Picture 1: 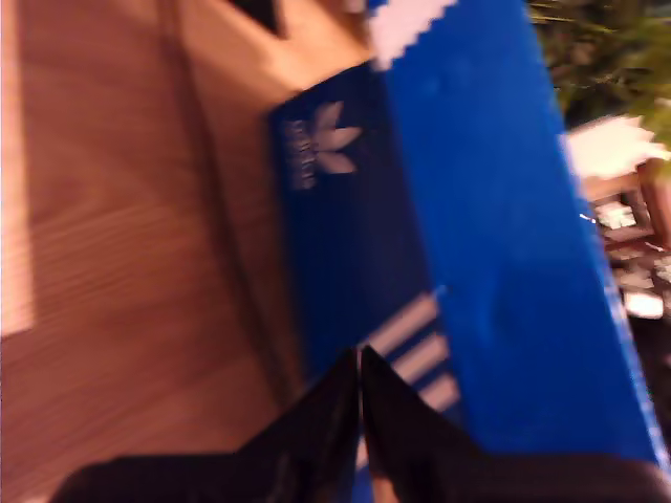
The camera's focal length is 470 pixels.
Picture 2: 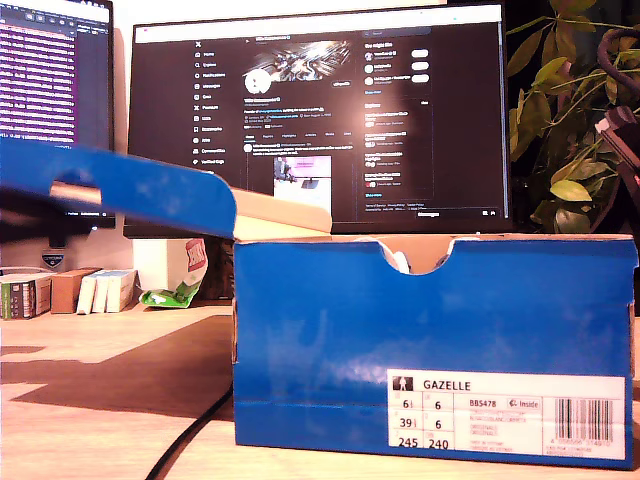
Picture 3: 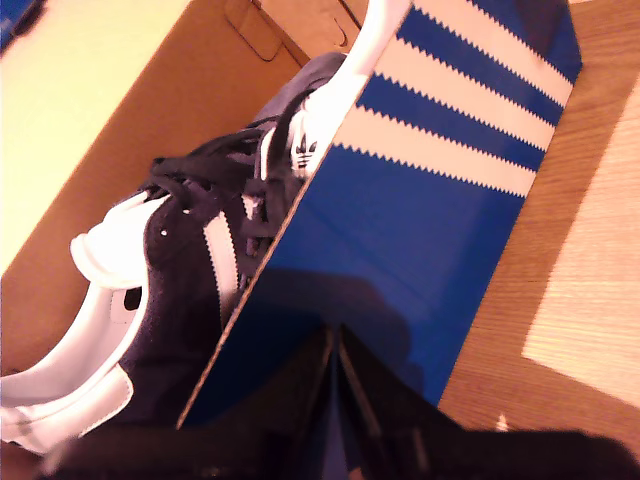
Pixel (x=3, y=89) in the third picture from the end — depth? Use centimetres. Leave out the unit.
19.2

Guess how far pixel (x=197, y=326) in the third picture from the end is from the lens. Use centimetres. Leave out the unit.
25.0

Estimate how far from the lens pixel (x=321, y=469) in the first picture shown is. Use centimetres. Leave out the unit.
7.7

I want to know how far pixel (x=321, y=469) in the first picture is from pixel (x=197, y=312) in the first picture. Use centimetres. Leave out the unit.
19.1

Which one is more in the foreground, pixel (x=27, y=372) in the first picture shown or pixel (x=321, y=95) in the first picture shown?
pixel (x=27, y=372) in the first picture shown

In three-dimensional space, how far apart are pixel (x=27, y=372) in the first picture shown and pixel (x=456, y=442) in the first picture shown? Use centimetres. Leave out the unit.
16.5

